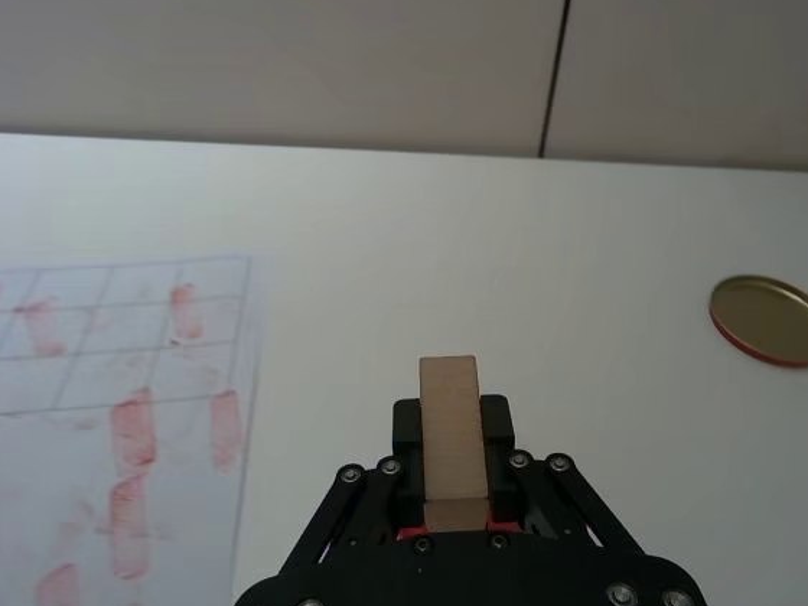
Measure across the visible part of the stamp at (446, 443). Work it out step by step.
True size ≈ 1.8 cm
Edge pixels: (421, 445), (484, 442)
Size in the image = √((484 - 421)² + (445 - 442)²) = 63 px
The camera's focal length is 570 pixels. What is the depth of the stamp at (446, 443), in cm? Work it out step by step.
Depth = focal length × true size / size in the image = 570 × 1.8 / 63 = 16.3 cm
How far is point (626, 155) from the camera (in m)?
0.406
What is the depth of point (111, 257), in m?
0.314
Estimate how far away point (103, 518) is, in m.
0.224
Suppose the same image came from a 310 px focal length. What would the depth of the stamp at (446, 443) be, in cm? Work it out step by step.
Depth = focal length × true size / size in the image = 310 × 1.8 / 63 = 8.9 cm
